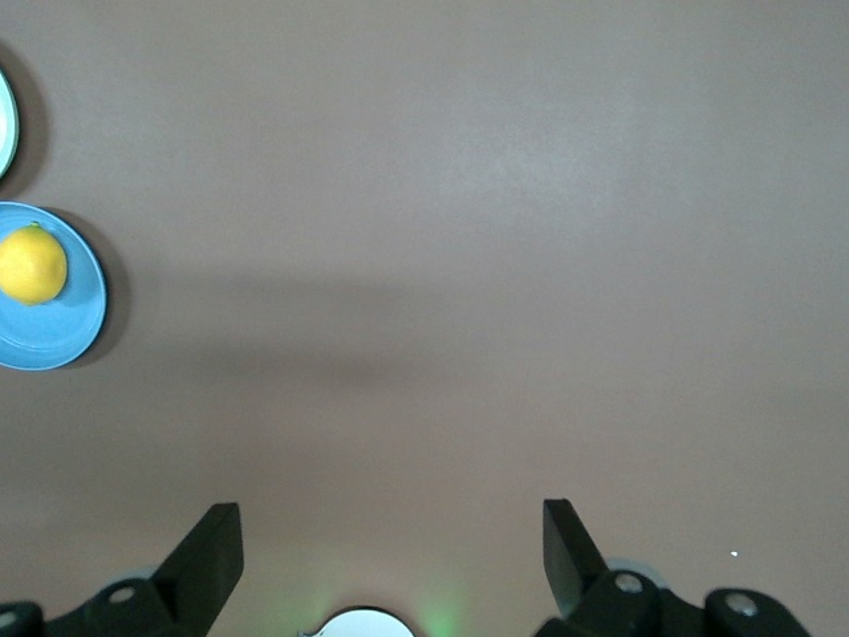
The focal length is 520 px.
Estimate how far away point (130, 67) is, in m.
0.561
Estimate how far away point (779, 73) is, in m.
0.543
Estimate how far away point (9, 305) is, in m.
0.614
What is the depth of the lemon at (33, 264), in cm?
59.1
